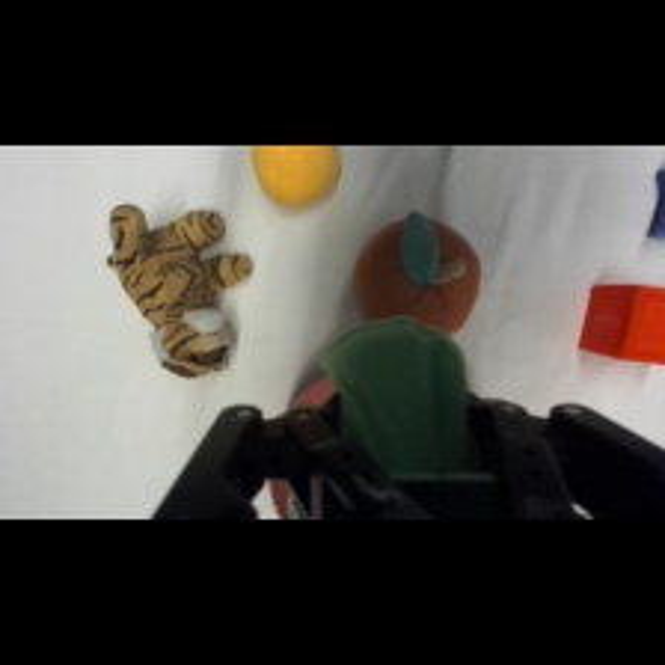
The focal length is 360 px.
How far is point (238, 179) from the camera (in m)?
0.311
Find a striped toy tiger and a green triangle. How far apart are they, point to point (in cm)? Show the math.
Striped toy tiger: pixel (176, 286), depth ≈ 25.5 cm
Green triangle: pixel (402, 393), depth ≈ 13.1 cm
Difference in the image plane ≈ 14.8 cm
Depth difference = 25.5 - 13.1 = 12.4 cm
Distance = √(difference in the image plane² + depth difference²) = √(14.8² + 12.4²) = 19.3 cm
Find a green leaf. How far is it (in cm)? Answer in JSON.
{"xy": [420, 277], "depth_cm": 24.3}
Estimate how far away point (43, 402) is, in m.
0.347
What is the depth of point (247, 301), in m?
0.324
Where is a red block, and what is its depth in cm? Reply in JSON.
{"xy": [624, 322], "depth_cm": 27.1}
